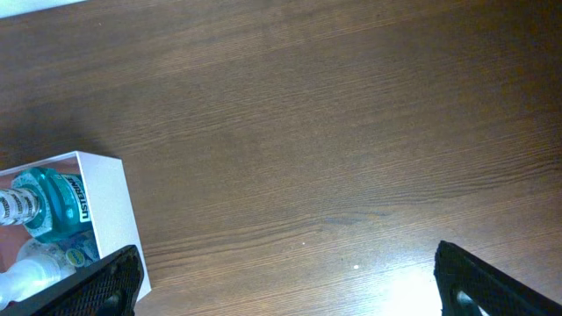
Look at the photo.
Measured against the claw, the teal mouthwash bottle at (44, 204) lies left.
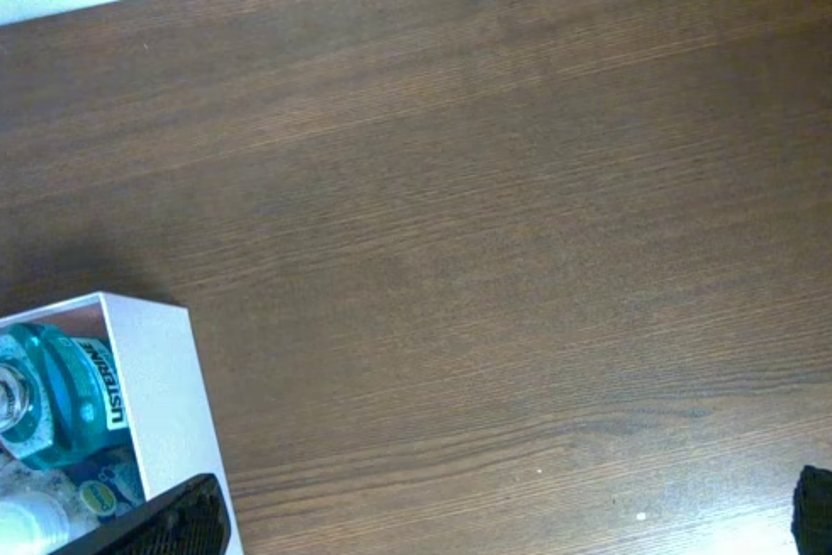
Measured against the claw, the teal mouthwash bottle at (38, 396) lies left.
